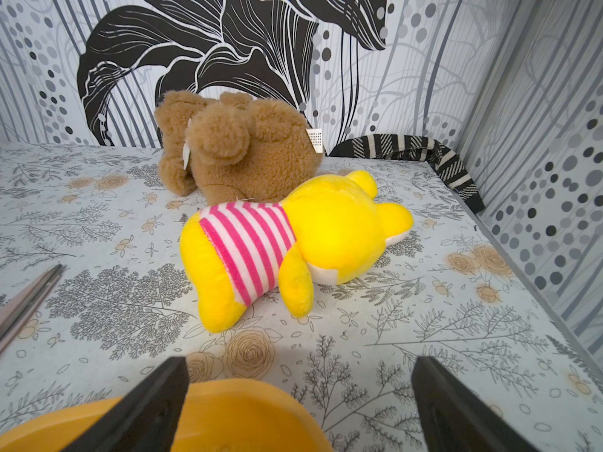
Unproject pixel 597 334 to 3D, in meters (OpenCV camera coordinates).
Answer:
(0.299, 0.102, 0.257)

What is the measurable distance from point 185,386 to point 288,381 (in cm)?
10.3

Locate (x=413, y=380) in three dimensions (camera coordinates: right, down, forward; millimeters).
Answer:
(43, 55, 97)

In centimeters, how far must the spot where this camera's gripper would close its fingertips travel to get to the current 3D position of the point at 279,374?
10.4

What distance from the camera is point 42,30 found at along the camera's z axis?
37.7cm

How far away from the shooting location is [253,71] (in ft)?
1.317

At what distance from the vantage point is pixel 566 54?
30.0 centimetres

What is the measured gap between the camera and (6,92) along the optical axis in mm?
422

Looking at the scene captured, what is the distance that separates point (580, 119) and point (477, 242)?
164mm

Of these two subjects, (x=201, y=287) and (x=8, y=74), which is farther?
(x=8, y=74)

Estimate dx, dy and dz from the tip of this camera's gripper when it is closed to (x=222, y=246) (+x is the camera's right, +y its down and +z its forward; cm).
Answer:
(-5.4, -3.8, 7.9)

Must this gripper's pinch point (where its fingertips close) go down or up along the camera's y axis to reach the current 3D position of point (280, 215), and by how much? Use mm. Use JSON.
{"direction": "up", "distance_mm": 58}

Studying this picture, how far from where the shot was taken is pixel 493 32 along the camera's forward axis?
0.363 metres

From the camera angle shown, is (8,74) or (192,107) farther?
(8,74)

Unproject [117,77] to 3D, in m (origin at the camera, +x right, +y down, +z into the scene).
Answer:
(-0.299, -0.225, 0.409)

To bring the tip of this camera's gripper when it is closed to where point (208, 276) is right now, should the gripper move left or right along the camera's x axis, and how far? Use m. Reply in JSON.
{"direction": "left", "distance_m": 0.064}

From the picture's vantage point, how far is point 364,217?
0.685 ft

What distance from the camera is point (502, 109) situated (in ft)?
1.255

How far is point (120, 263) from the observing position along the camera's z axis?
25.4 centimetres

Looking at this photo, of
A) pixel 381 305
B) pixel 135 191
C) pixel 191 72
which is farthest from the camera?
pixel 191 72

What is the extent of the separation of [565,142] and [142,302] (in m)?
0.481

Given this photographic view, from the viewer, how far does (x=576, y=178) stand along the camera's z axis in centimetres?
28.5

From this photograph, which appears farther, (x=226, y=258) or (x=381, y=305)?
(x=381, y=305)

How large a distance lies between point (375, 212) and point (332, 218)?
0.139 ft

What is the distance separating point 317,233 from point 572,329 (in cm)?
31.2

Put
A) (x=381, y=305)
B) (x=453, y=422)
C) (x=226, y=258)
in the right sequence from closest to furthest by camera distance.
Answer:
(x=453, y=422) → (x=226, y=258) → (x=381, y=305)

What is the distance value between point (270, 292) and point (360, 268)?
8.5cm
